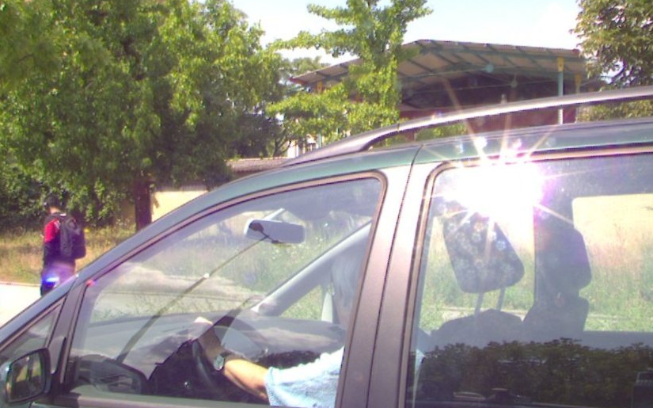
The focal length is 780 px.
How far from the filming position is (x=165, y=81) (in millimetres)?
19608

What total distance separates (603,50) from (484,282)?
517 inches

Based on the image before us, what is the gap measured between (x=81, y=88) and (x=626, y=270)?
1921 cm

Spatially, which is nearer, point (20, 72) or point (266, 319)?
point (266, 319)

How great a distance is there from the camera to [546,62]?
1732 inches

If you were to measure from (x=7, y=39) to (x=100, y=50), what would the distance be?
1542mm

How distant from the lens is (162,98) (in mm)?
20522

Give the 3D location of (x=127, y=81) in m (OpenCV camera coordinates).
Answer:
(-4.97, -2.91, 19.20)

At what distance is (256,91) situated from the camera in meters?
18.6

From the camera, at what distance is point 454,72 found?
49.3m

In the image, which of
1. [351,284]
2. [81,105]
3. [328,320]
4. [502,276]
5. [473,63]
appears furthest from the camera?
[473,63]

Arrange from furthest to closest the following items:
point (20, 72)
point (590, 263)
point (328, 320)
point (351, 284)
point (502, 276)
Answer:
point (20, 72) → point (328, 320) → point (351, 284) → point (502, 276) → point (590, 263)

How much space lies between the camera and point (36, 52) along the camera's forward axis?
324 inches

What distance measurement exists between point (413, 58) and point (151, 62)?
7.01 metres

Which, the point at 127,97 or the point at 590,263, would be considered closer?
the point at 590,263

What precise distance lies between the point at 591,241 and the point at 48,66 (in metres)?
8.00

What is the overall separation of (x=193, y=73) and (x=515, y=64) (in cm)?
3262

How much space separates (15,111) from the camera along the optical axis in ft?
65.7

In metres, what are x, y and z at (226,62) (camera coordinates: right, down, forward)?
(-2.19, -2.96, 17.03)

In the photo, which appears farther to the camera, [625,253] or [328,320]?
[328,320]

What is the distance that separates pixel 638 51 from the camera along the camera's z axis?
558 inches

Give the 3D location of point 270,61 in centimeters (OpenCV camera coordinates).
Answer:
(-129, -310, 1773)

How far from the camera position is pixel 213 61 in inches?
715
